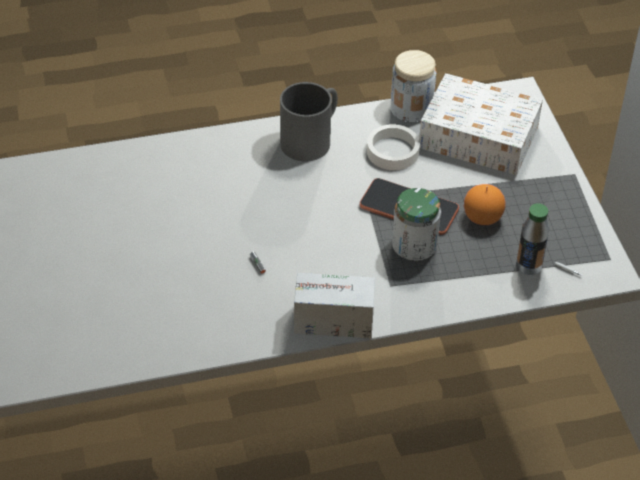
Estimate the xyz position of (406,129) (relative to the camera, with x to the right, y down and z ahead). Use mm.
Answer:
(155, -198, 2660)

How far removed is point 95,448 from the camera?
10.287ft

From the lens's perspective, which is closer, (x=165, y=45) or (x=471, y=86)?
(x=471, y=86)

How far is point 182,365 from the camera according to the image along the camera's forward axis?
2.315 metres

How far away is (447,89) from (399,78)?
0.093 metres

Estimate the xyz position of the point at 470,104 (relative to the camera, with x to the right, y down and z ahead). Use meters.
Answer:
(0.268, -0.241, 2.644)

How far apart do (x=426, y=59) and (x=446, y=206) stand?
287 millimetres

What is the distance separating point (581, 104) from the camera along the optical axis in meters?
3.911

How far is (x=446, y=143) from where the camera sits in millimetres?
2629

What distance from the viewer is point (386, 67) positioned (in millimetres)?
4000

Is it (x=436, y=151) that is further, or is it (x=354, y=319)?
(x=436, y=151)

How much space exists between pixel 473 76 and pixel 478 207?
5.079 feet

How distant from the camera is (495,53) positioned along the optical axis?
4.048m

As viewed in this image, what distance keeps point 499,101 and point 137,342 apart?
31.26 inches

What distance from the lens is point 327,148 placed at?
2643 mm

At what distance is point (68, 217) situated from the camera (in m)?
2.530

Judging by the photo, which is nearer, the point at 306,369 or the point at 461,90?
the point at 461,90
